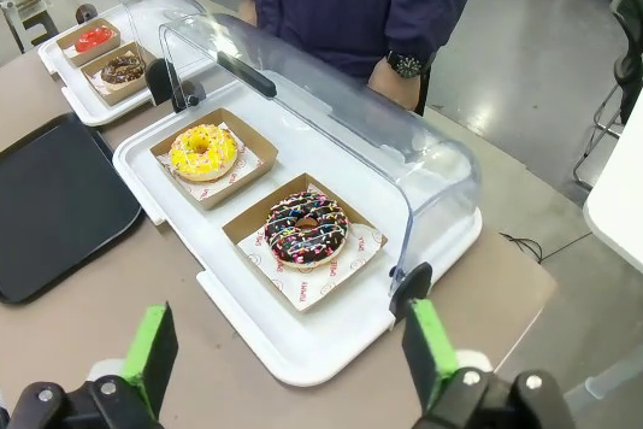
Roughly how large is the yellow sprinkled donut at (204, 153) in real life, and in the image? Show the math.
Actual span ≈ 8.7 cm
Edges: (173, 168), (234, 138)
Apparent span = √((234 - 173)² + (168 - 138)²) = 68 px
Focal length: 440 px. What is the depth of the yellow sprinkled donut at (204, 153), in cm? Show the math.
Distance = focal length × actual span / apparent span = 440 × 8.7 / 68 = 56.3 cm
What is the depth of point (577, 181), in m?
1.347
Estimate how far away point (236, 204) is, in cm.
53.7
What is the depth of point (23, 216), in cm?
59.9
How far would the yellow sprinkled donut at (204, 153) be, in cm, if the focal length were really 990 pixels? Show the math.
Distance = focal length × actual span / apparent span = 990 × 8.7 / 68 = 126.7 cm
